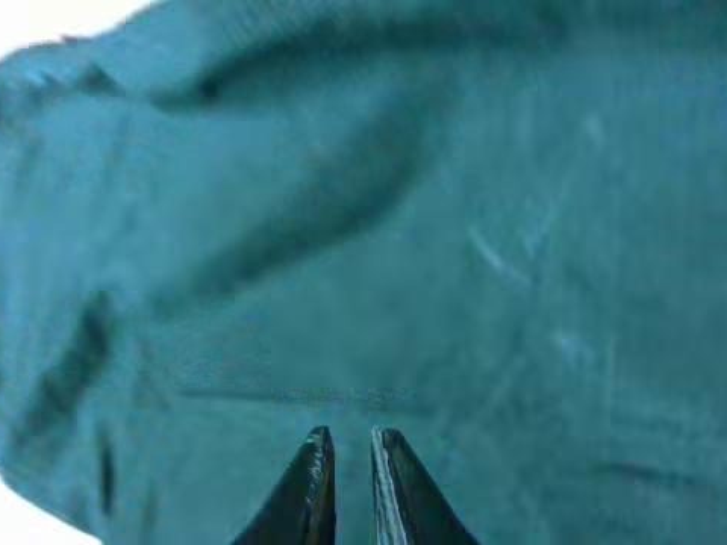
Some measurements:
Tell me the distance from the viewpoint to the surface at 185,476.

Roughly 22.3 centimetres

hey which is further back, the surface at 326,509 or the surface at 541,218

The surface at 541,218

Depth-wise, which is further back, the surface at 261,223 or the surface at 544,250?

The surface at 261,223

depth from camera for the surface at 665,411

Roughly 12.8 centimetres

